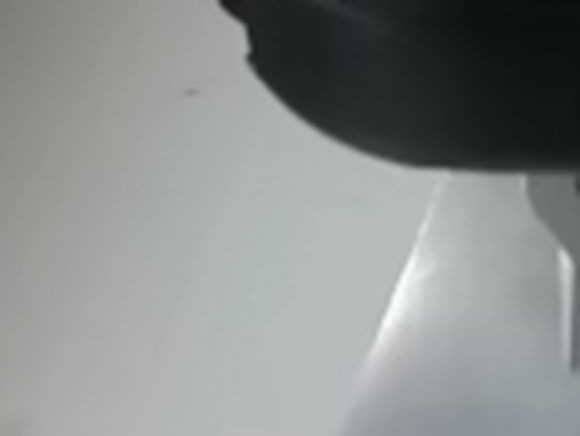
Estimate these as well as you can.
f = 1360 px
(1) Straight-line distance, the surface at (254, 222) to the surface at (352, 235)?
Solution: 0.12 metres
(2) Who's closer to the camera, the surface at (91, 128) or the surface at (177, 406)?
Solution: the surface at (177, 406)
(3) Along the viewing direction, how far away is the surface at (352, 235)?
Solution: 1.25 metres
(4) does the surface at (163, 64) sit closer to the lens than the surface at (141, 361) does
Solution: no
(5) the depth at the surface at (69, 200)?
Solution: 1.49 metres
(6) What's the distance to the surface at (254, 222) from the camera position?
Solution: 1.33 metres
